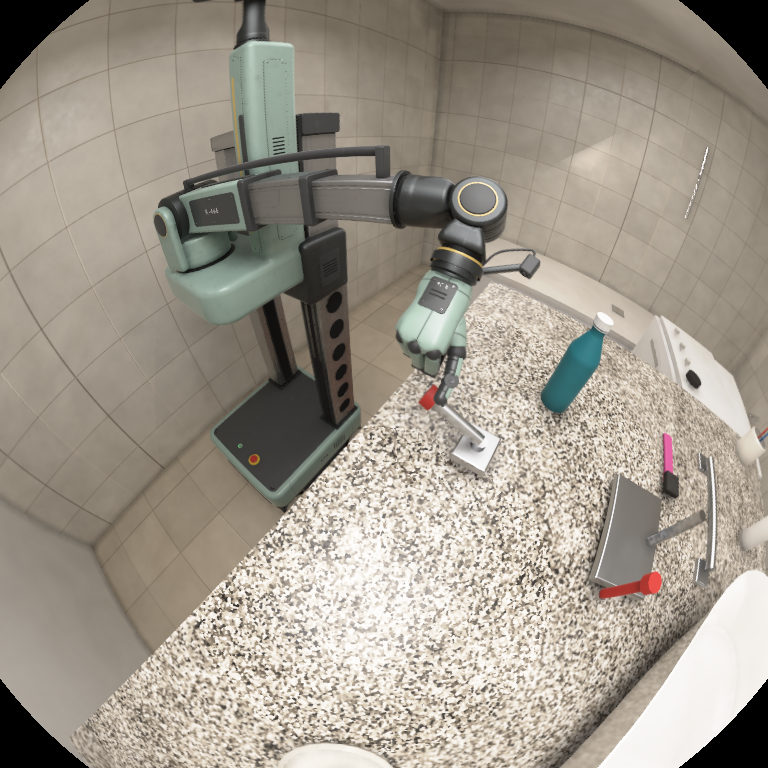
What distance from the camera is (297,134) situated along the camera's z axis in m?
0.404

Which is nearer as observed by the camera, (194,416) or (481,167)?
(194,416)

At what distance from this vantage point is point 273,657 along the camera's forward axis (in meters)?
0.230

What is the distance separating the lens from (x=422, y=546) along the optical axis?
1.132 ft

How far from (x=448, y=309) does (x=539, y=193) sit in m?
2.187

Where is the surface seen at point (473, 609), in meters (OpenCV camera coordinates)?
(0.115, 0.290, 0.285)

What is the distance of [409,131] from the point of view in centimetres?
152.9

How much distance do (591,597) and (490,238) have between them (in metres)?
0.531

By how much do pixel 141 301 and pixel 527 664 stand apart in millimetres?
1458

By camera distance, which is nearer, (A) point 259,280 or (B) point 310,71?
(A) point 259,280

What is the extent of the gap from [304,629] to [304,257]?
2.217ft

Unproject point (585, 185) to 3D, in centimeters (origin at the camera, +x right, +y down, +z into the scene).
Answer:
(143.0, -140.9, 137.8)

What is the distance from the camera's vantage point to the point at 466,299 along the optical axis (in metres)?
0.310

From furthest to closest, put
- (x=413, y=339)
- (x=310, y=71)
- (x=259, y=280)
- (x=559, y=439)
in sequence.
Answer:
(x=310, y=71) > (x=259, y=280) > (x=559, y=439) > (x=413, y=339)

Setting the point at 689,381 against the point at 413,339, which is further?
the point at 689,381

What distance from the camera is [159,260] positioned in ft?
2.682

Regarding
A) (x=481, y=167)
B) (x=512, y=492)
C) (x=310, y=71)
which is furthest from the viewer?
(x=481, y=167)

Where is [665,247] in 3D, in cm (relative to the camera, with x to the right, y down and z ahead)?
(202.6, -98.3, 122.7)

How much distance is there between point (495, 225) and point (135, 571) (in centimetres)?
182.9

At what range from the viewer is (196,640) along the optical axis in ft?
0.731

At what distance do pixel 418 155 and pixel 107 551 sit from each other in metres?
3.307

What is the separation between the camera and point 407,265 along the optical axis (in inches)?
99.53

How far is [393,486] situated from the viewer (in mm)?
402
